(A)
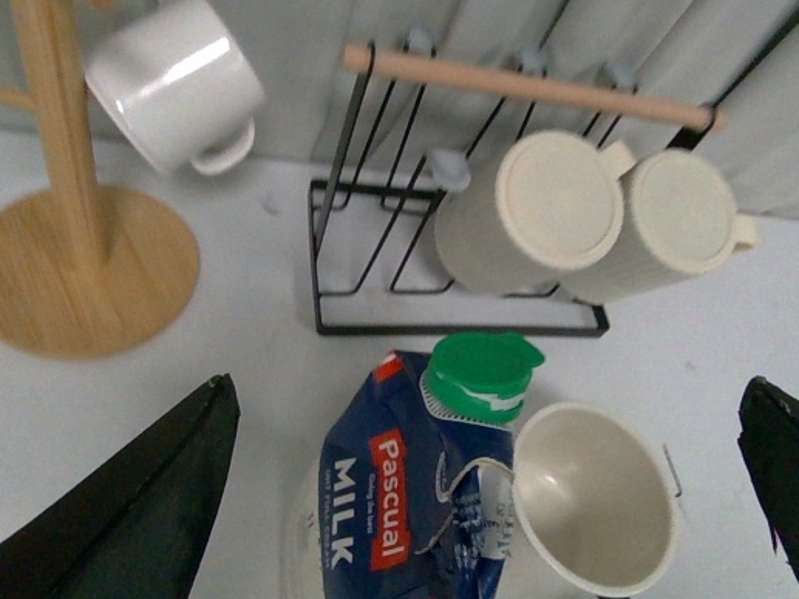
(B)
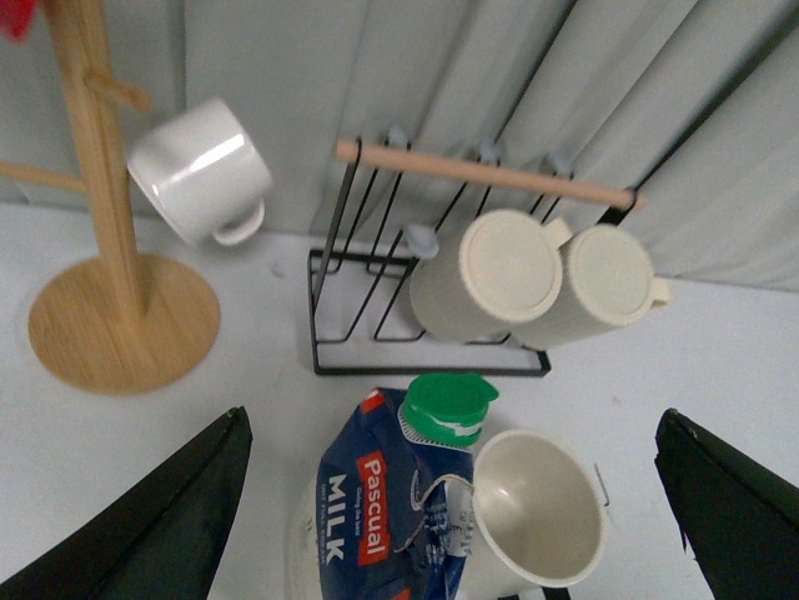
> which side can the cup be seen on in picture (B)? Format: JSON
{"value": "left"}
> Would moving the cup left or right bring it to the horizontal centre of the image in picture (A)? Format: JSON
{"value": "right"}
